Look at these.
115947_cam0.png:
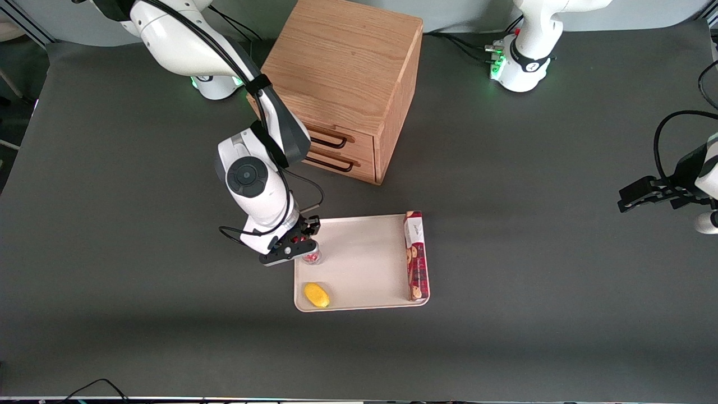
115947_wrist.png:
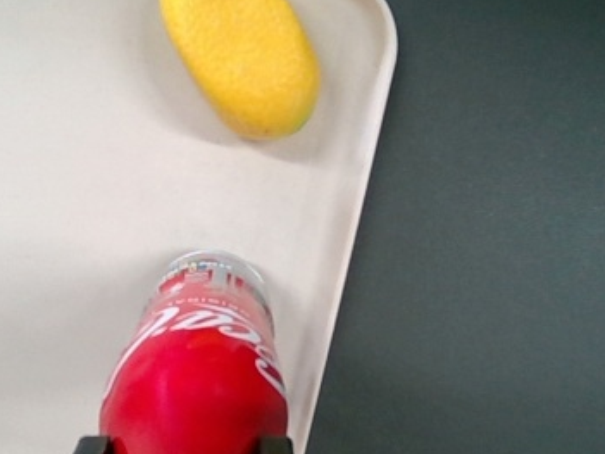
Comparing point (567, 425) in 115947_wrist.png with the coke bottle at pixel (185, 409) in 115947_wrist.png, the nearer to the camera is the coke bottle at pixel (185, 409) in 115947_wrist.png.
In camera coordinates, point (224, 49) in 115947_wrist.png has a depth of 255 millimeters.
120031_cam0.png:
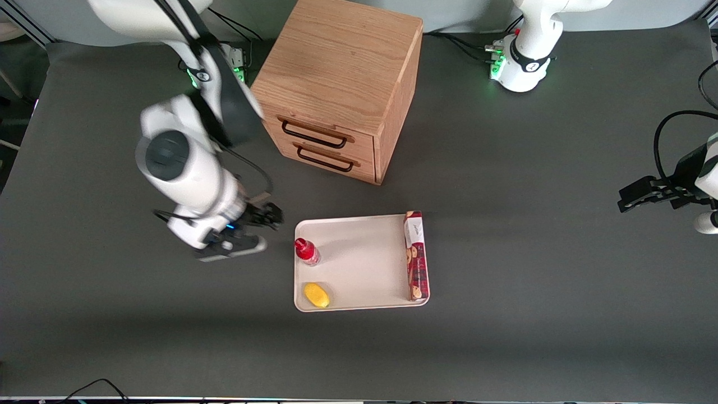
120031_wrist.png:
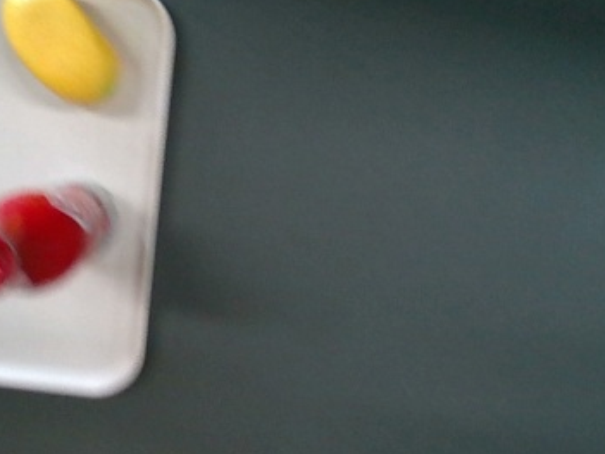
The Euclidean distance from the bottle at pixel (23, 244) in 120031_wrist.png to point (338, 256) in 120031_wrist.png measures 222 millimeters.
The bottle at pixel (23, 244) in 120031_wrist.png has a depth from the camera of 290 millimeters.
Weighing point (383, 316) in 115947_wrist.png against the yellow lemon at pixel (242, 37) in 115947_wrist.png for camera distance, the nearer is the yellow lemon at pixel (242, 37) in 115947_wrist.png.
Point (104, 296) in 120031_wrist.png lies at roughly 436 millimeters from the camera.
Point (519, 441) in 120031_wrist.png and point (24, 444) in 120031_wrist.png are 348 millimeters apart.
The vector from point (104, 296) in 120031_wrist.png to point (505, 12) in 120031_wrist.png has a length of 321 millimeters.
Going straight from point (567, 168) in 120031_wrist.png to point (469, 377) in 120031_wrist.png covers 155 millimeters.
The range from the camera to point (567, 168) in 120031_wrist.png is 465 millimeters.
